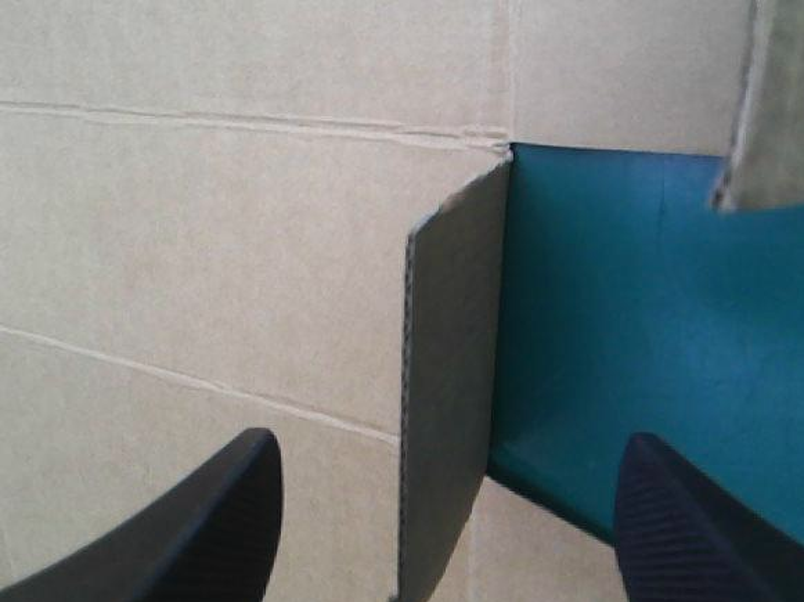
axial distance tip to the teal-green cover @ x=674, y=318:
6.2 centimetres
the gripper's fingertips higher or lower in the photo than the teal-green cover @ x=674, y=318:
lower
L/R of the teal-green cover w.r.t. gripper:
right
